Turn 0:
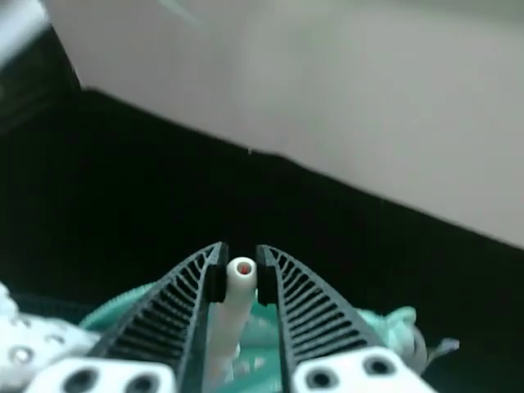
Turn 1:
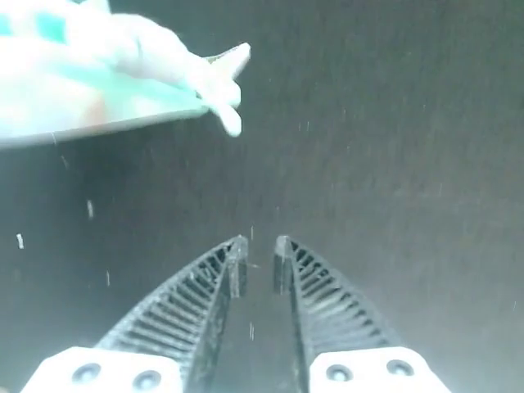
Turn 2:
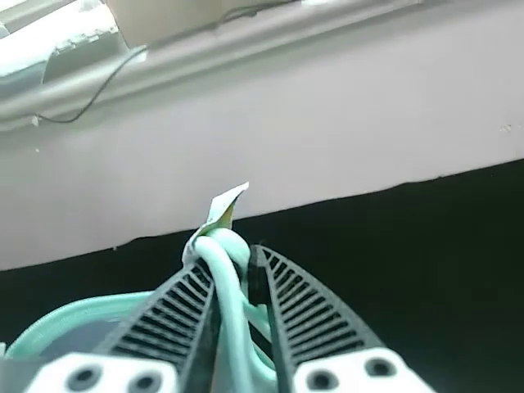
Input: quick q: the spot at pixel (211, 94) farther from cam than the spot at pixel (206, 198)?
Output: No.
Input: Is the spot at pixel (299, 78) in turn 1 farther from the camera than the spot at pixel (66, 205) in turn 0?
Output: No.
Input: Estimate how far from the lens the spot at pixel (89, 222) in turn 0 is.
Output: 43.8 cm.
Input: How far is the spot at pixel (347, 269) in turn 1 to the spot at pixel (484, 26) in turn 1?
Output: 22.4 cm.
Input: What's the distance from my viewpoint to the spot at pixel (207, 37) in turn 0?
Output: 42.4 cm.
